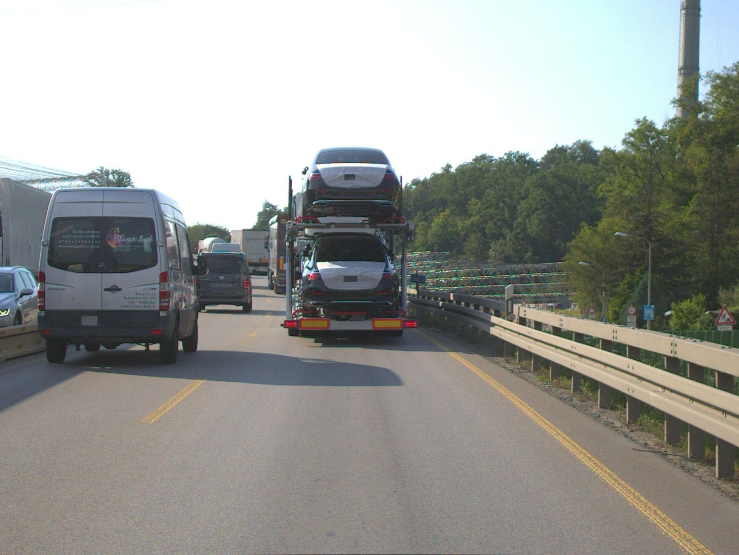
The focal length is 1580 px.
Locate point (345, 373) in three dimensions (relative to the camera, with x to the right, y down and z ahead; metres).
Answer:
(-0.34, 1.32, 21.87)

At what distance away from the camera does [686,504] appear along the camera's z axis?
10.1 meters

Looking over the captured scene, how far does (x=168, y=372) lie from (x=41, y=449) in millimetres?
9461

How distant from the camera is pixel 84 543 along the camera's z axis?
8586 millimetres

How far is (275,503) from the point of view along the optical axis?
32.4 ft

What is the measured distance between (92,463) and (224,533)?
11.3ft

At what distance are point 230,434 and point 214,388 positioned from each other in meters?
5.23

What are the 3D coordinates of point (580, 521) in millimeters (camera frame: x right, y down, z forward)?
(1240, 1426, 9321)

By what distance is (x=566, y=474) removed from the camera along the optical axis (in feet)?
37.5

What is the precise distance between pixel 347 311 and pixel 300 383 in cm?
1076

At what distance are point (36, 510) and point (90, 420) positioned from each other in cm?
540

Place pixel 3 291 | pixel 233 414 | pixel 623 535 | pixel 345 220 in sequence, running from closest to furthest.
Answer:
pixel 623 535, pixel 233 414, pixel 3 291, pixel 345 220

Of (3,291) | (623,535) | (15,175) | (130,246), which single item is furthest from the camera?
(15,175)

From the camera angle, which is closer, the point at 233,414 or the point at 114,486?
the point at 114,486

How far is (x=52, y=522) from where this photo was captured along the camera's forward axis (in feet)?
30.1

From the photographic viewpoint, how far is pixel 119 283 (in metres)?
22.4

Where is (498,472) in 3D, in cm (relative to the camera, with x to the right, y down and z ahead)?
(93, 140, 1148)

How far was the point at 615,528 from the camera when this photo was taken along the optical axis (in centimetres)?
921

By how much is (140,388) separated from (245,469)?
7627mm

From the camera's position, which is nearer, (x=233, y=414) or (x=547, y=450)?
(x=547, y=450)

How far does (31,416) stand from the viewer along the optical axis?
15437 millimetres

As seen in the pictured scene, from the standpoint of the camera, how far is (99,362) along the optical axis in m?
23.6

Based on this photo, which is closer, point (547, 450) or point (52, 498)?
point (52, 498)
